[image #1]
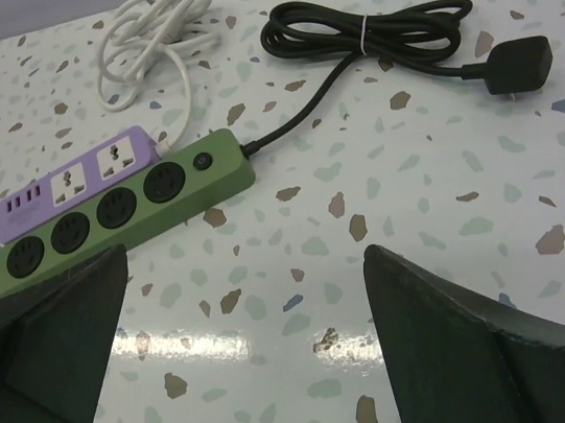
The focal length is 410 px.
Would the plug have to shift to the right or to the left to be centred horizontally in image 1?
left
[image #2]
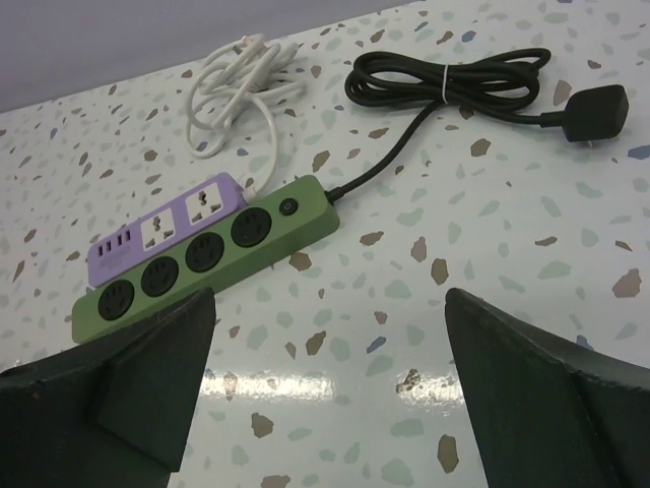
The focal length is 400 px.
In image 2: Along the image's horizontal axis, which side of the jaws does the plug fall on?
right
